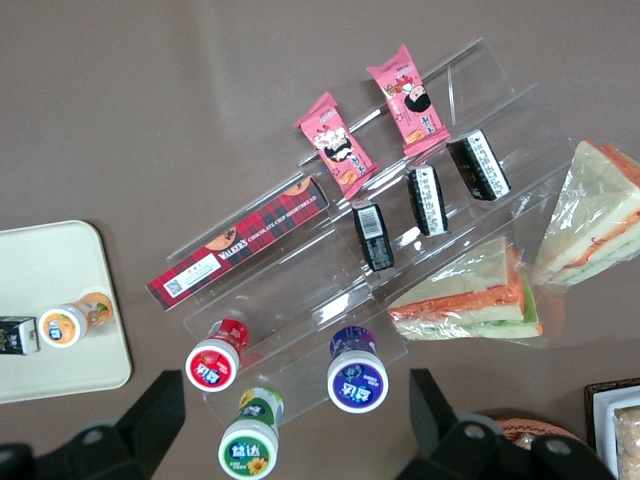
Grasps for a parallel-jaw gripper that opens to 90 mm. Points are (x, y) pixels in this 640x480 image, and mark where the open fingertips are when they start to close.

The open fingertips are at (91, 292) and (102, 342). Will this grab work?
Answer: No

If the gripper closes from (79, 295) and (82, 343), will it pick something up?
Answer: Yes

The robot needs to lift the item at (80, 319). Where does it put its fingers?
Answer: [[60, 296], [90, 342]]

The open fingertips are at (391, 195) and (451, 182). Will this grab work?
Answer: Yes

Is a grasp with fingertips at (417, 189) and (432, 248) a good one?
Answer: No

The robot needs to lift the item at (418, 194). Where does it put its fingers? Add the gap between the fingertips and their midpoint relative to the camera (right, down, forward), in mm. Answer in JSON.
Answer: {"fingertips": [[401, 204], [445, 192]], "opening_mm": 51, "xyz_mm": [112, -47, 434]}

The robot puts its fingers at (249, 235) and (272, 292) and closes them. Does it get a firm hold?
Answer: No

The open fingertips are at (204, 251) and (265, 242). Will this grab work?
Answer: No

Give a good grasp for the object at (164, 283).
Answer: [[227, 221], [255, 262]]

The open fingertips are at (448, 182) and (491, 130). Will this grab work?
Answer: Yes

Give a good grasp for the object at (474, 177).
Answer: [[447, 180], [502, 148]]

